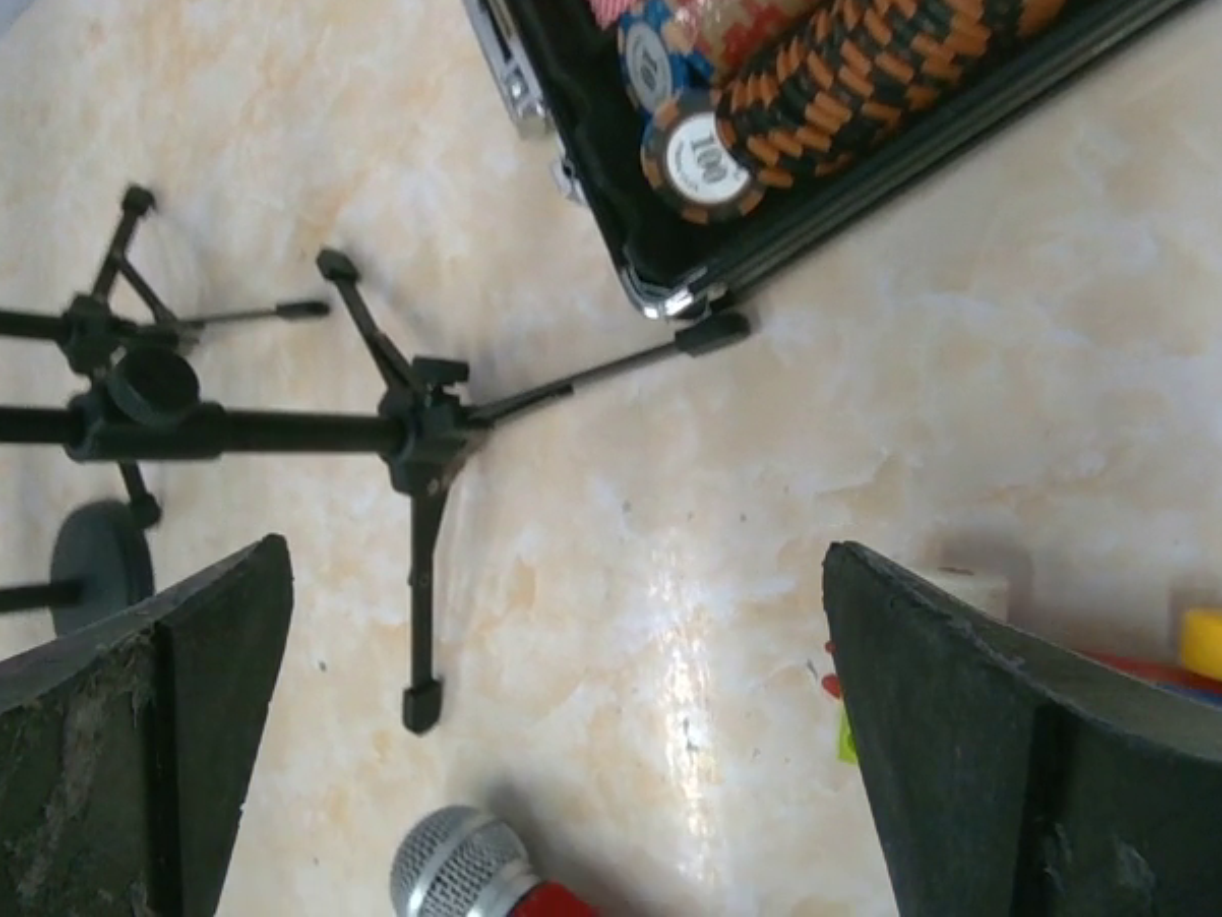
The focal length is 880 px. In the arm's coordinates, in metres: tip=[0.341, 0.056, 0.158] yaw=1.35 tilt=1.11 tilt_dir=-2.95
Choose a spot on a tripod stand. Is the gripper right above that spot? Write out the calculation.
Tripod stand: pixel (139, 417)
Where the gripper would land: (860, 540)
Error right in the picture ≈ -0.130 m
Error up in the picture ≈ 0.031 m
Picture right, in the arm's axes = (cos(yaw), sin(yaw)) = (cos(1.35), sin(1.35)) = (0.219, 0.976)
Picture up, in the arm's axes = (-sin(yaw), cos(yaw)) = (-0.976, 0.219)
Move = error right · picture right + error up · picture up = -0.130 · (0.219, 0.976) + 0.031 · (-0.976, 0.219) = (-0.059, -0.120) m
New position = tip + move = (0.341, 0.056) + (-0.059, -0.120) = (0.282, -0.064) m
Distance to move = √((-0.059)² + (-0.120)²) = 0.134 m
Lined up (within 0.02 m)? 0.134 ≥ 0.02, so no
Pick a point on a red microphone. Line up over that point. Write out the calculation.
Red microphone: pixel (462, 875)
Where the gripper would land: (860, 540)
Error right in the picture ≈ -0.130 m
Error up in the picture ≈ -0.116 m
Picture right, in the arm's axes = (cos(yaw), sin(yaw)) = (cos(1.35), sin(1.35)) = (0.219, 0.976)
Picture up, in the arm's axes = (-sin(yaw), cos(yaw)) = (-0.976, 0.219)
Move = error right · picture right + error up · picture up = -0.130 · (0.219, 0.976) + (-0.116) · (-0.976, 0.219) = (0.085, -0.152) m
New position = tip + move = (0.341, 0.056) + (0.085, -0.152) = (0.426, -0.096) m
Distance to move = √(0.085² + (-0.152)²) = 0.174 m
Already lined up (within 0.02 m)? 0.174 ≥ 0.02, so no
